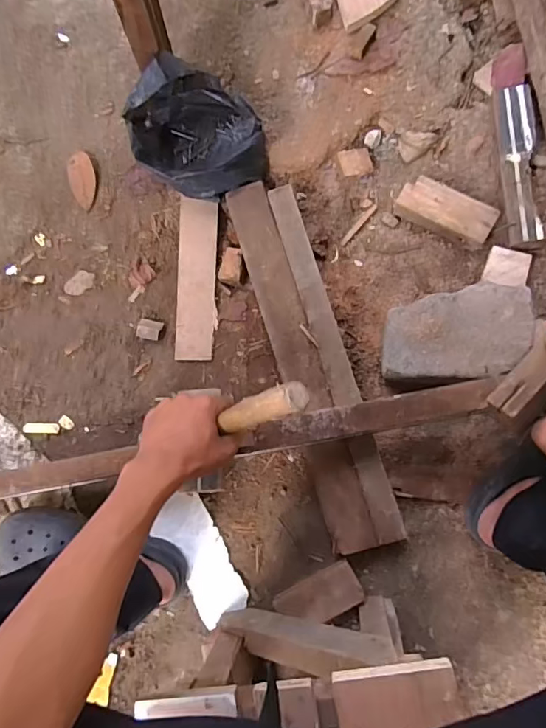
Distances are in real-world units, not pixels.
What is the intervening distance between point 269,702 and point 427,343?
46.1cm

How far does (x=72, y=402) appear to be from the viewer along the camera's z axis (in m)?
0.777

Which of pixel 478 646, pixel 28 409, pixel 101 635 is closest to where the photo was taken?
pixel 101 635

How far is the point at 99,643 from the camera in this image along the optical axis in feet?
1.139

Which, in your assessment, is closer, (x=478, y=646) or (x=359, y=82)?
(x=478, y=646)

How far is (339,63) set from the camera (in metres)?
0.799

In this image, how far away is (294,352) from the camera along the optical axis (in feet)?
2.356

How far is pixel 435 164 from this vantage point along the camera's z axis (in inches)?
30.49

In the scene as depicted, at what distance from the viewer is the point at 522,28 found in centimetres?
75.5

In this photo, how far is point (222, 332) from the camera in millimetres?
768

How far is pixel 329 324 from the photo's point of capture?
0.704 m

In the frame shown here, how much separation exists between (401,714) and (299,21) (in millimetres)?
973

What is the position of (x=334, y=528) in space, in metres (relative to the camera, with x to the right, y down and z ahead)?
(0.087, 0.232, 0.691)

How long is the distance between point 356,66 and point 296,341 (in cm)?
46.6

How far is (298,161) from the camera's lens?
0.789 meters

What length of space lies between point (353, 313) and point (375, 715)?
50.3cm

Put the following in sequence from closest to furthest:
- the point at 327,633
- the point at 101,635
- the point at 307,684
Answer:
the point at 101,635
the point at 307,684
the point at 327,633

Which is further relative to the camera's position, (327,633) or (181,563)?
(181,563)

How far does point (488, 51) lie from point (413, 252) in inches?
14.44

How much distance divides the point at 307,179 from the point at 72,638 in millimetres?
698

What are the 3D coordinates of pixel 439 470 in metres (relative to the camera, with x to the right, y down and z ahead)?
(0.236, 0.152, 0.698)

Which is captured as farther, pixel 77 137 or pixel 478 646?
pixel 77 137

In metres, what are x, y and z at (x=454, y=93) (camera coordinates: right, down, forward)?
(0.289, -0.433, 0.787)
